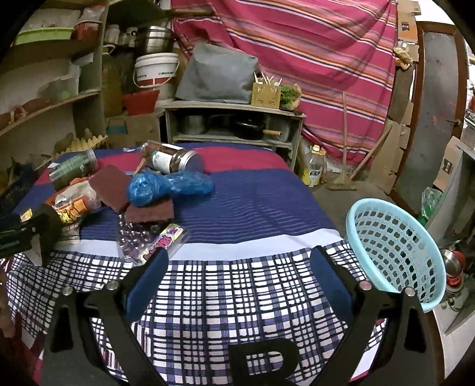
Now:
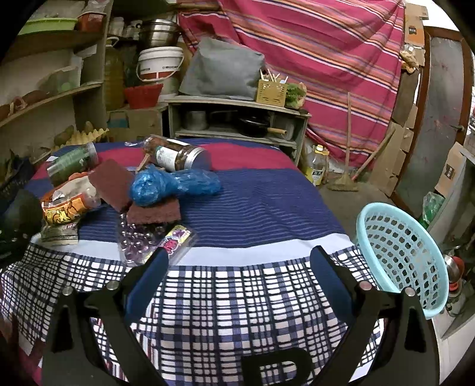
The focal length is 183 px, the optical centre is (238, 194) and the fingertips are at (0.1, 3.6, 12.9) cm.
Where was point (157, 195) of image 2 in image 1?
[151, 196]
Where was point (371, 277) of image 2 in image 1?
[360, 270]
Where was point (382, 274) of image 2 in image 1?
[372, 267]
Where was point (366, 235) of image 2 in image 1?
[356, 230]
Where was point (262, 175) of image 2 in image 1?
[254, 175]
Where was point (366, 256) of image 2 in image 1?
[355, 250]
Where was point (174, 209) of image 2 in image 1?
[168, 209]
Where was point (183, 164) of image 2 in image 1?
[177, 167]
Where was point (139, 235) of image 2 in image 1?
[136, 233]
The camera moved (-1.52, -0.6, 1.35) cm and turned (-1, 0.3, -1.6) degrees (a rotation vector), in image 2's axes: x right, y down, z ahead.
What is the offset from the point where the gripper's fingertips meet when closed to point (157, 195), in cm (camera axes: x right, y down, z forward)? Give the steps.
In image 1: (151, 196)
Lens distortion: small
Without the rotation = (151, 196) rotated by (1, -0.3, 1.6) degrees = (150, 190)
Shift in x = 150 - 157 = -7 px, too small to triangulate
Depth ≈ 19.0 cm
Right of the camera ≈ -9.0 cm
Down from the camera ≈ 0.1 cm
From the fingertips = (right, down, depth) - fingertips = (-9.0, 0.1, 19.0) - (0.1, 3.6, 12.9) = (-9.1, -3.5, 6.1) cm
Between the fingers? no
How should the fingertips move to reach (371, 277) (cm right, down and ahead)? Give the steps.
In image 1: (360, 270)
Lens distortion: too large to triangulate
Depth ≈ 15.5 cm
Right of the camera ≈ 15.6 cm
Down from the camera ≈ 9.6 cm
From the fingertips = (right, down, depth) - fingertips = (15.6, 9.6, 15.5) - (0.1, 3.6, 12.9) = (15.5, 6.0, 2.6) cm
Between the fingers? no
